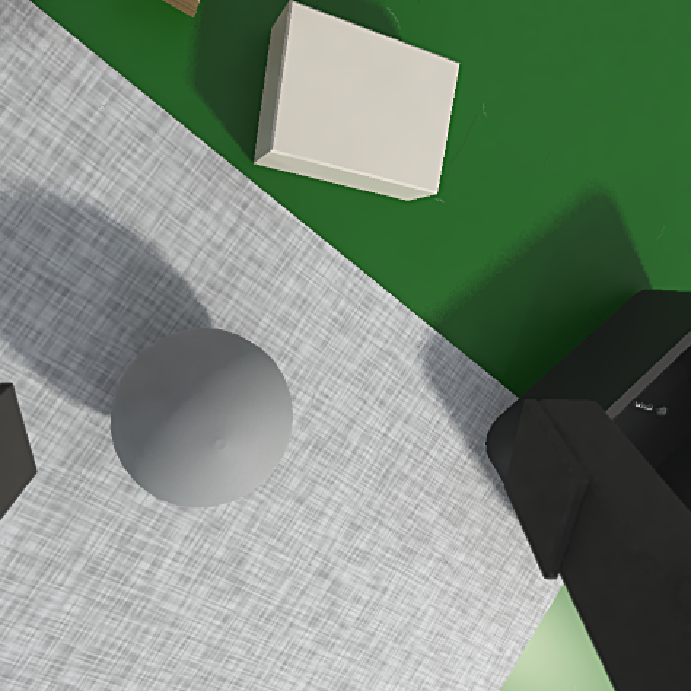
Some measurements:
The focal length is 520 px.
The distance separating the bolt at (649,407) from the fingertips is 240mm.
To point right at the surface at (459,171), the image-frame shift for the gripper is up.
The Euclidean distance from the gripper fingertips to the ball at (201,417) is 37mm.
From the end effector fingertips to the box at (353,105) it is 121mm.
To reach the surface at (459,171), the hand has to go right.
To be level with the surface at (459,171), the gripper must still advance 141mm.
